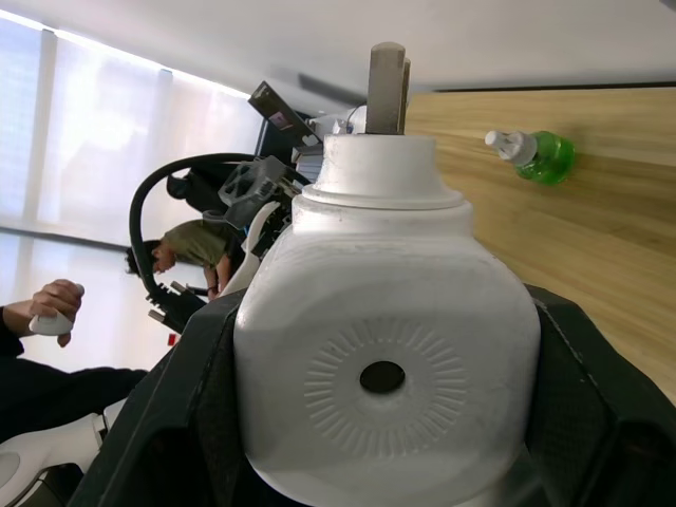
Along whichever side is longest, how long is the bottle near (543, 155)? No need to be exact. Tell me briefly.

Around 6 cm, longest side.

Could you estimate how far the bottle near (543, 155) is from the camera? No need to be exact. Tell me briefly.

35 cm.

